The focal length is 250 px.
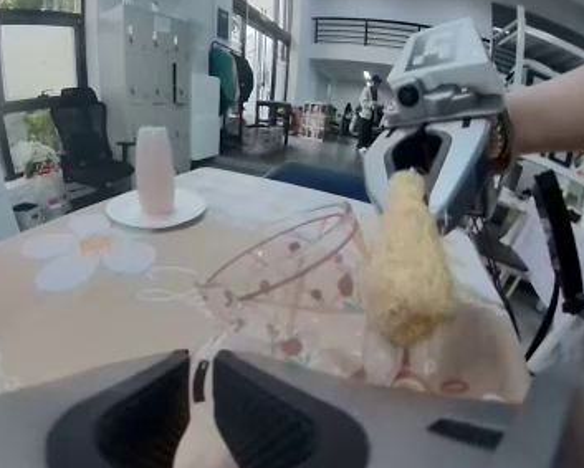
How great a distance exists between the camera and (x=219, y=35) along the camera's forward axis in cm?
277.6

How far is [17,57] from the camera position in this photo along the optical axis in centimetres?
94.6

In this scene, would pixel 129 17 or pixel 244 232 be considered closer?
pixel 244 232

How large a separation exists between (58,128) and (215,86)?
1.865 metres

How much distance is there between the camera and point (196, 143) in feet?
8.446

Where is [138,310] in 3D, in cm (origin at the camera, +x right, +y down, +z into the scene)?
(-12.4, 6.7, 17.6)

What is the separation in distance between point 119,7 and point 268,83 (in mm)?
3192

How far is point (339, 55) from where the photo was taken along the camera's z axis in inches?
184.98

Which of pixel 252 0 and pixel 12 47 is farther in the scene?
pixel 252 0

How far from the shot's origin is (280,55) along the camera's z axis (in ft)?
14.023

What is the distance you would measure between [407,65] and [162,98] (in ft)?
7.966

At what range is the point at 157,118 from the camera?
1959 millimetres

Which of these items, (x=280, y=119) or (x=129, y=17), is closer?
(x=129, y=17)

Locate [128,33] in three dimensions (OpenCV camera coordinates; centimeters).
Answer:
(-118.9, -169.1, 139.1)

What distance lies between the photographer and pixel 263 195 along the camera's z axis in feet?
1.549

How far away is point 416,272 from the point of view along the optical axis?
10.0 cm

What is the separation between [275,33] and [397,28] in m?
2.396
